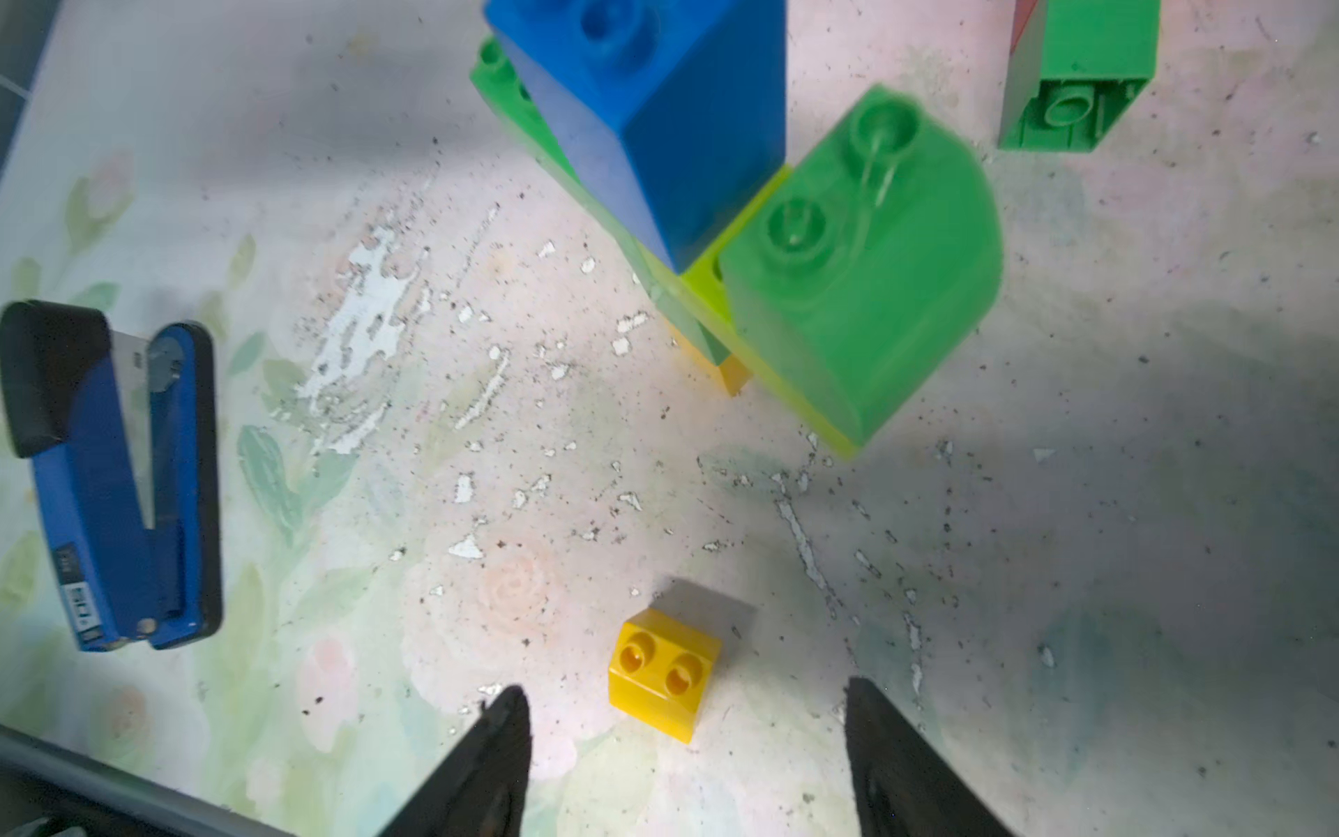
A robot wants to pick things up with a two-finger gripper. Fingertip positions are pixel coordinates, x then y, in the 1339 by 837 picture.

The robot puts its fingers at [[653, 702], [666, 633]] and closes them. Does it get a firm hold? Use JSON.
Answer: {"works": false, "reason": "too_narrow"}

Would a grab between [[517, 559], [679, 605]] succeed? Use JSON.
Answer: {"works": false, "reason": "finger_hits_object"}

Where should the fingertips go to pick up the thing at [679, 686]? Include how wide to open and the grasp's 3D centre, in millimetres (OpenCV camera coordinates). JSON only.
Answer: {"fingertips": [[601, 638], [739, 704]], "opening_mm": 54, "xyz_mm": [-3, 80, 171]}

